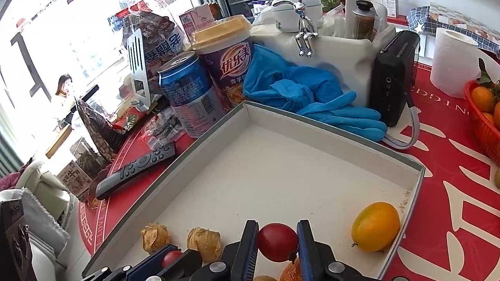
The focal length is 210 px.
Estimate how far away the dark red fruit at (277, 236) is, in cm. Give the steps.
Physical span ~ 2.2 cm
Edge pixels: (277, 222), (277, 262)
Span in pixels = 262 - 222 = 40 px
Depth = focal length * physical span / span in pixels = 210 * 2.2 / 40 = 11.6 cm
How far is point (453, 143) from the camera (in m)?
0.19
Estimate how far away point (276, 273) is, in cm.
14.9
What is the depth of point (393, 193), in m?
0.17
